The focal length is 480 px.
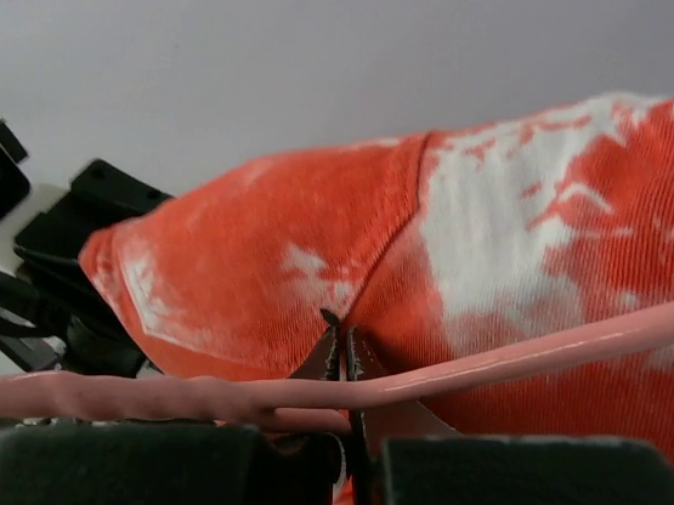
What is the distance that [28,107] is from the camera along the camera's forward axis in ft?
2.155

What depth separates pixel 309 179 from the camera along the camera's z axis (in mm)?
153

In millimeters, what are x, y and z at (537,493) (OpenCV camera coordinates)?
(13, 16, 30)

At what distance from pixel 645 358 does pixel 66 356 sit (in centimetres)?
36.2

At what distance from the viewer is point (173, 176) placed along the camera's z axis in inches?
28.16

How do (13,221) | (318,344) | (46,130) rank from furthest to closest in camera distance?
(46,130) → (13,221) → (318,344)

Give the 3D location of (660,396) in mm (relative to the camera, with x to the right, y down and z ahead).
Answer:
(71, 31, 99)

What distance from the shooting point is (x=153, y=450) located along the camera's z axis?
3.3 centimetres

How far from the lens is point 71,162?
2.295ft

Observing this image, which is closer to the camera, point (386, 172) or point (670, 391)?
point (670, 391)

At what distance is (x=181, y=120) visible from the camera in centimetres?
67.1

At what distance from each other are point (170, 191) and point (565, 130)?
68.2 centimetres

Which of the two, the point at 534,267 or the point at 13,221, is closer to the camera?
the point at 534,267

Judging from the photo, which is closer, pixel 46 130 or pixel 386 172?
pixel 386 172

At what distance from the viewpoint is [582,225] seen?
107 millimetres

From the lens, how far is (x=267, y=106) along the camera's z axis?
0.664 meters

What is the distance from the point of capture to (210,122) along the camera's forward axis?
67.3cm

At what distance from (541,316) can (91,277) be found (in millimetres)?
186

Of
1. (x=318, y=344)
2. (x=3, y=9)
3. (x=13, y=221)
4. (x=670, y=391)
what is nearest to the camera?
(x=670, y=391)

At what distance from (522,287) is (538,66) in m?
0.635

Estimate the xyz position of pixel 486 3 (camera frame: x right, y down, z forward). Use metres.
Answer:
(0.189, -0.315, 0.601)

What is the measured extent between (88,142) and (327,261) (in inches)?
26.13
